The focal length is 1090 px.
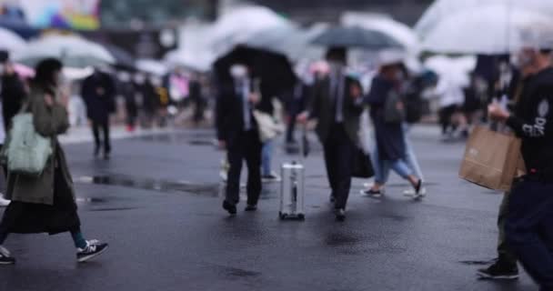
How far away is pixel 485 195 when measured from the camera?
13883 mm

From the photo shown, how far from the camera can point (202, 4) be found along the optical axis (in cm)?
6625

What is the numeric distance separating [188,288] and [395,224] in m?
3.90

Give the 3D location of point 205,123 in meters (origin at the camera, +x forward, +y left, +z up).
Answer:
(39.09, 2.55, 0.80)

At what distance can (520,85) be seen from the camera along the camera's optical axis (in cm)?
741

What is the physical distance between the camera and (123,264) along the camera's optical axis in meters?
8.41

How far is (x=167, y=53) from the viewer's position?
170 ft

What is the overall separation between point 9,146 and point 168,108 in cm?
2767

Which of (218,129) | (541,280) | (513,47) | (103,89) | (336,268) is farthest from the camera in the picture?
(103,89)

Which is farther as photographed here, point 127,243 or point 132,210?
point 132,210

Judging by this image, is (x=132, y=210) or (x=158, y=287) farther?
(x=132, y=210)

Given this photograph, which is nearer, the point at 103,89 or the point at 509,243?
the point at 509,243

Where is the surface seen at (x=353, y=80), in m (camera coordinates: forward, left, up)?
(11.34, -0.80, 0.67)

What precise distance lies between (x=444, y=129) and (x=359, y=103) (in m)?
17.3

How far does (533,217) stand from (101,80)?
1453 cm

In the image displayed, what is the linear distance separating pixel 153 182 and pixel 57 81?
6849mm

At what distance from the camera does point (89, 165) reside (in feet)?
60.0

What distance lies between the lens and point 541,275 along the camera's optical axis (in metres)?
6.74

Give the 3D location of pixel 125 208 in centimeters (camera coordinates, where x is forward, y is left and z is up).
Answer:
(1202, 166, -69)

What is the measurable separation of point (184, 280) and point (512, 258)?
7.71 feet

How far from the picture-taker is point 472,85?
1158 inches

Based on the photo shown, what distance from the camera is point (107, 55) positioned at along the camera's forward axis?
23.9 meters

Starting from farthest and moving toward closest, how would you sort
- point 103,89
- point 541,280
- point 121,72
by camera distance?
point 121,72, point 103,89, point 541,280
